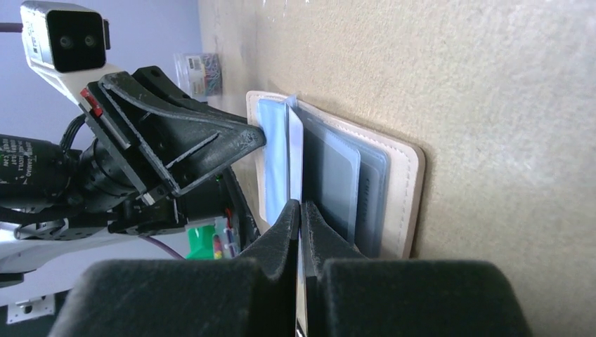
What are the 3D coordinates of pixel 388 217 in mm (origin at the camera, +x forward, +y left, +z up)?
(102, -28, -15)

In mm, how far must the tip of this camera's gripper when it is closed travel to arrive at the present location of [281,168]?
45

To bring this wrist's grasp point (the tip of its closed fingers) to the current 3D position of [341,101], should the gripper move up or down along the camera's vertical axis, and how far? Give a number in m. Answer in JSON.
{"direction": "up", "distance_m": 0.046}

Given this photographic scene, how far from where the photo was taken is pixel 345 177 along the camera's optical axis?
123 millimetres

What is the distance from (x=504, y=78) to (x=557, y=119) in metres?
0.01

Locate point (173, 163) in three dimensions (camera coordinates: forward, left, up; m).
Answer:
(0.229, 0.098, 0.007)

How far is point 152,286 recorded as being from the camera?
0.03 metres

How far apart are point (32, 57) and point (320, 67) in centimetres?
22.1

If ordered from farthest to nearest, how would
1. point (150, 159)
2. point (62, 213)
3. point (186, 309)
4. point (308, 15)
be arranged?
point (62, 213)
point (150, 159)
point (308, 15)
point (186, 309)

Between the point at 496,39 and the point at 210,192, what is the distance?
410 millimetres

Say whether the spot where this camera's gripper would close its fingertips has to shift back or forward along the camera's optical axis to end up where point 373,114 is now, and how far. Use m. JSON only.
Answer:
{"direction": "back", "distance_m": 0.040}

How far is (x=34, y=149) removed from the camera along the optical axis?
0.23 metres

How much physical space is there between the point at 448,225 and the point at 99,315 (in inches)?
3.25

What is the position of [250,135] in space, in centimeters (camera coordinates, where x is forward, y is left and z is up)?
(20.8, 3.6, 2.6)

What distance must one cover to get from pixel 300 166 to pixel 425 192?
0.222 feet

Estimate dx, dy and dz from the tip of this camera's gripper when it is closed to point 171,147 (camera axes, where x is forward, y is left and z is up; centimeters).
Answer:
(8.2, 9.9, 3.5)

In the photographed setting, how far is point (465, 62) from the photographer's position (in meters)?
0.07

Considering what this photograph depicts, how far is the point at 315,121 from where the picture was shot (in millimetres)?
145

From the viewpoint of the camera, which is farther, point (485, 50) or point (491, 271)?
point (485, 50)

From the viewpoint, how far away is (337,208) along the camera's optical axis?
5.17 inches

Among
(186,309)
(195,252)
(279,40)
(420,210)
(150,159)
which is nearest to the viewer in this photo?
(186,309)

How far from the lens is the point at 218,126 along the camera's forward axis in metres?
0.21

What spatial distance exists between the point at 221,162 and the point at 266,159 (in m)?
0.04

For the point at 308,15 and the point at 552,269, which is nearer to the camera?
the point at 552,269

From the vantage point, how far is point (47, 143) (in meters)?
0.25

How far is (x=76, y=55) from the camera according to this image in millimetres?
223

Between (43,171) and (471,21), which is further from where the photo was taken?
(43,171)
